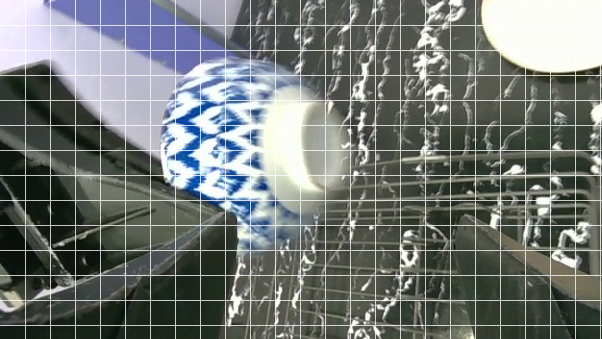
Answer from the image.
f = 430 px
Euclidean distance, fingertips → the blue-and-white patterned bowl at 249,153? 70 millimetres
